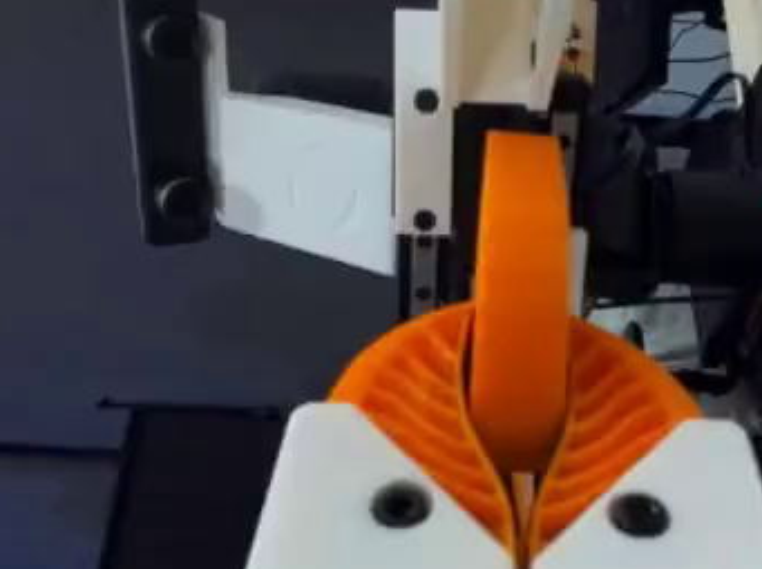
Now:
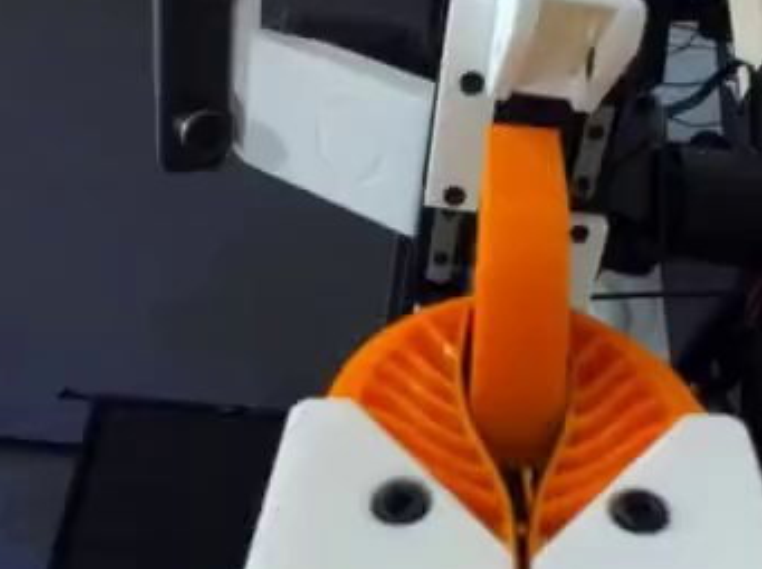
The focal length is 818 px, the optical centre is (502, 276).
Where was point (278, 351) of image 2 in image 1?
[308, 349]
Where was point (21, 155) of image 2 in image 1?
[47, 169]
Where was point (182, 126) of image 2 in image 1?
[161, 195]
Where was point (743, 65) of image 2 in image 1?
[736, 78]
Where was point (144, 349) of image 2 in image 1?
[177, 354]
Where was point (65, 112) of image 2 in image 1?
[88, 124]
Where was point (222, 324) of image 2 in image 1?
[252, 326]
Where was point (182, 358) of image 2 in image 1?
[215, 360]
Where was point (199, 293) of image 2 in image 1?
[229, 296]
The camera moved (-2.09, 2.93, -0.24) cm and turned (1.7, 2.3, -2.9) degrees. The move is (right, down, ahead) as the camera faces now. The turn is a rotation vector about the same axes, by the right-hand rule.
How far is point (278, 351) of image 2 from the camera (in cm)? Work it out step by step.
In image 1: (308, 349)
Lens distortion: small
Corrected for the turn = (308, 349) rotated by (-1.7, -2.3, 2.9) degrees = (268, 364)
Disparity in y = 364 − 351 = 13 px
Pixels from centre = 364 − 276 = 88 px
Depth = (focal length × move down − pixels from centre × move ahead) ÷ disparity = (818 × 2.93 − 88 × (-0.24)) ÷ 13 = (2396.74 − (-21.12)) ÷ 13 = 2417.86 ÷ 13 = 186.0 cm
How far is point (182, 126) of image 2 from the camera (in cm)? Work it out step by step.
In image 1: (161, 195)
Lens distortion: small
Corrected for the turn = (161, 195) rotated by (-1.7, -2.3, 2.9) degrees = (127, 200)
Disparity in y = 200 − 126 = 74 px
Pixels from centre = 200 − 276 = -76 px
Depth = (focal length × move down − pixels from centre × move ahead) ÷ disparity = (818 × 2.93 − (-76) × (-0.24)) ÷ 74 = (2396.74 − 18.24) ÷ 74 = 2378.5 ÷ 74 = 32.1 cm
